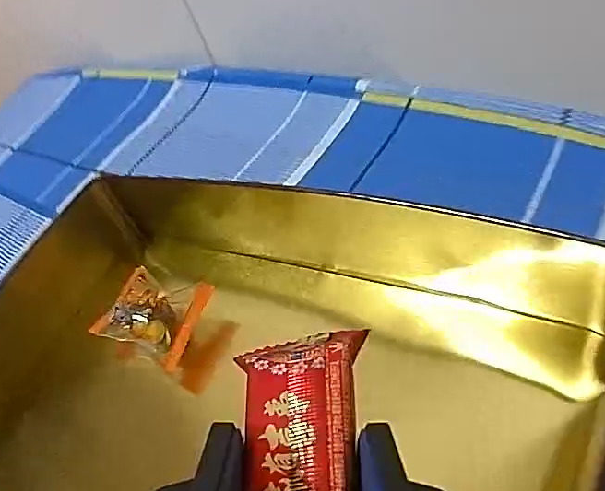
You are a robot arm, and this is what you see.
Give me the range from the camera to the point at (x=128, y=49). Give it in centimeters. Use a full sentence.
The camera is separated from the point at (x=128, y=49) by 54.8 cm.
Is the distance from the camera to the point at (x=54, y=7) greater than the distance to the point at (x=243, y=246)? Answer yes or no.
Yes.
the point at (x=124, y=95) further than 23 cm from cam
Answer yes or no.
Yes.
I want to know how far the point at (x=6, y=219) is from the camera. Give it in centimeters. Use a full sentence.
The point at (x=6, y=219) lies at roughly 42.0 cm from the camera.
